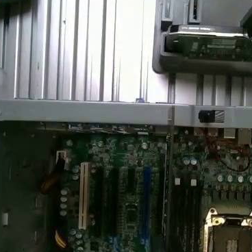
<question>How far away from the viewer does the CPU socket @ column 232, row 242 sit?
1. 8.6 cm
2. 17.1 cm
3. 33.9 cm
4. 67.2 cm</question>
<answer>3</answer>
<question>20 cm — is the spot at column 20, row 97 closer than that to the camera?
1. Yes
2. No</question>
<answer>2</answer>
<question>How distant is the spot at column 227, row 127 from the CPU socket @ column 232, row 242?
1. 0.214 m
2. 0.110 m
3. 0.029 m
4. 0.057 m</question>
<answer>1</answer>
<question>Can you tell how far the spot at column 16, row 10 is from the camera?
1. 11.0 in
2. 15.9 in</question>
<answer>2</answer>
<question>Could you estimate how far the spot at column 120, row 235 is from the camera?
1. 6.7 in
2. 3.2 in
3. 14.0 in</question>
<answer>3</answer>
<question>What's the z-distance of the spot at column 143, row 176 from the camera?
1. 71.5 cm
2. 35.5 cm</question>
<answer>2</answer>
